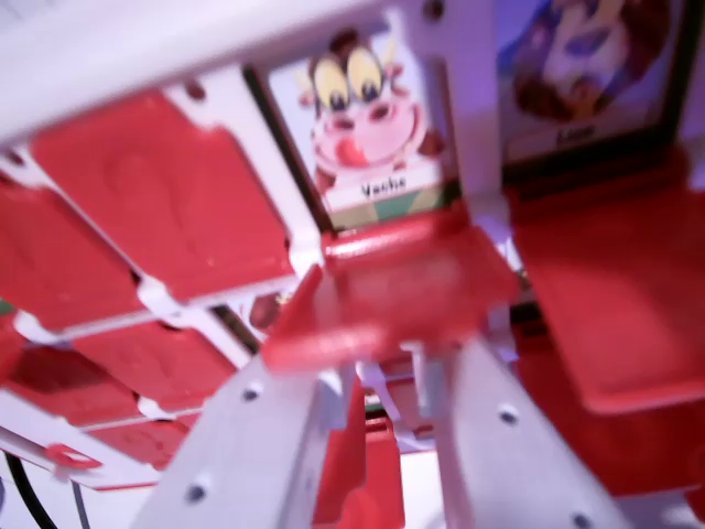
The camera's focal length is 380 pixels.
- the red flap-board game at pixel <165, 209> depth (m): 0.060
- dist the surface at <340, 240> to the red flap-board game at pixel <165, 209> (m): 0.028
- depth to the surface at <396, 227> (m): 0.065
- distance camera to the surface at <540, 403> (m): 0.076
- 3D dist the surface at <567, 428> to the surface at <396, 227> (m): 0.050
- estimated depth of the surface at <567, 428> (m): 0.071
